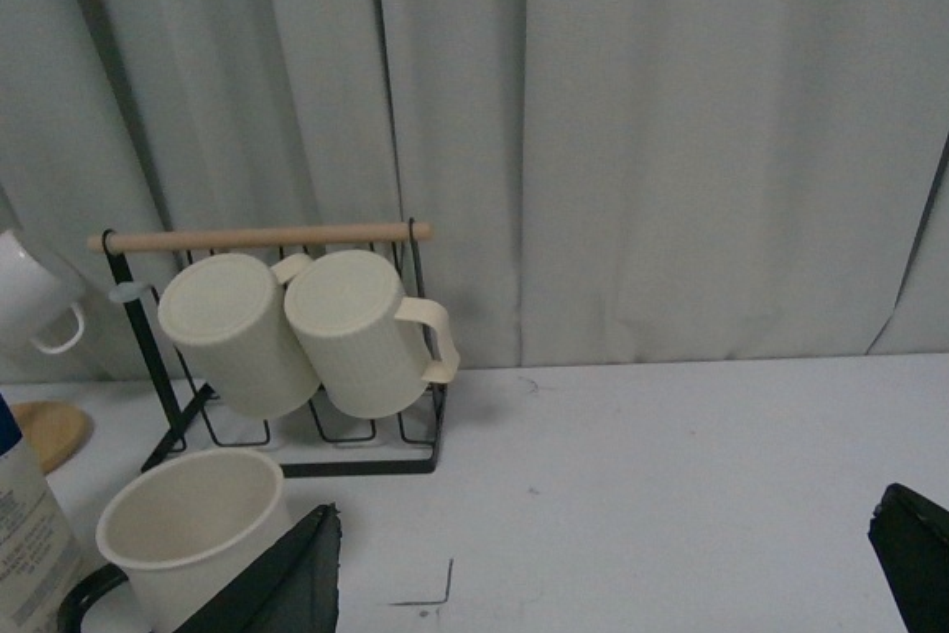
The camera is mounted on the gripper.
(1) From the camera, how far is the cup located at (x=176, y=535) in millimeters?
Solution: 391 mm
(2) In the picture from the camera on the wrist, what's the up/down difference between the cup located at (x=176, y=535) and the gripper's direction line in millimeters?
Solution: down: 216 mm
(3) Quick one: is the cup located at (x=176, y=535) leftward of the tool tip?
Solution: yes
